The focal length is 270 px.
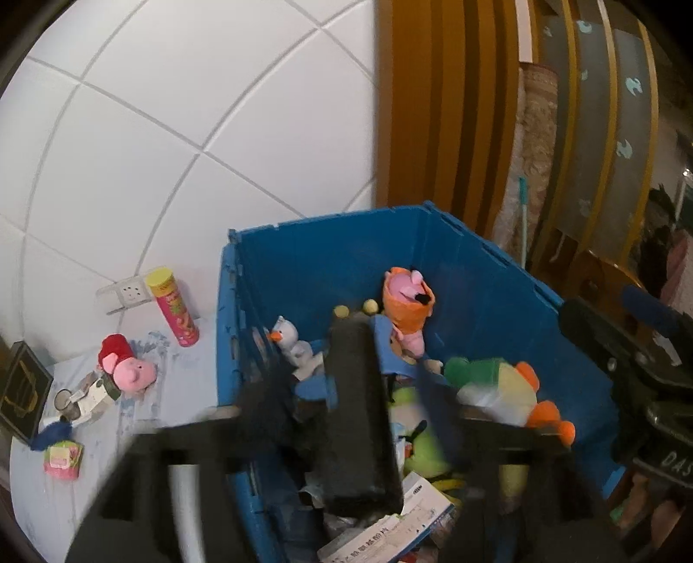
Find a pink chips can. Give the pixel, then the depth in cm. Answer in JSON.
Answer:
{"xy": [173, 307], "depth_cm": 52.8}

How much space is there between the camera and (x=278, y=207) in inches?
25.60

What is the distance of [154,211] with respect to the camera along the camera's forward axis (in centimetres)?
50.0

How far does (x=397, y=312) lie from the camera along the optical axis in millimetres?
505

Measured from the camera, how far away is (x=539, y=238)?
105.8 cm

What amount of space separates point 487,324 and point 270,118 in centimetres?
62.4

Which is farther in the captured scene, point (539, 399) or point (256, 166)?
point (256, 166)

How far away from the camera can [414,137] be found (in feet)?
1.853

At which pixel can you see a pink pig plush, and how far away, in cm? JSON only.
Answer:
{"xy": [128, 364], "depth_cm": 45.8}

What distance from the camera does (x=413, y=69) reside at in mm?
445

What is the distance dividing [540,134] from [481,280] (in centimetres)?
83.0

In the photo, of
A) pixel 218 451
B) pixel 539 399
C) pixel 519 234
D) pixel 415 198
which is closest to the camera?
pixel 218 451

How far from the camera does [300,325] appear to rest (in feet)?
1.896

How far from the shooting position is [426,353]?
0.577 metres

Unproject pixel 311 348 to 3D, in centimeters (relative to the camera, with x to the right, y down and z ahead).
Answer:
(-7.4, 12.0, 57.4)

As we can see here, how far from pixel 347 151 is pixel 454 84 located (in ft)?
1.129

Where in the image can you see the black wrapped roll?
[359,415]

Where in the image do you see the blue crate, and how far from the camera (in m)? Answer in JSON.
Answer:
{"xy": [328, 264], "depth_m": 0.527}

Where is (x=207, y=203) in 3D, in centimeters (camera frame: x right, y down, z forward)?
(-33.4, -21.9, 55.7)

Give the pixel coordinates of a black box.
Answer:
(19,385)

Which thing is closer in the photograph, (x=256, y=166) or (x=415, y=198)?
(x=256, y=166)

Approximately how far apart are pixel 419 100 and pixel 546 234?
3.189ft
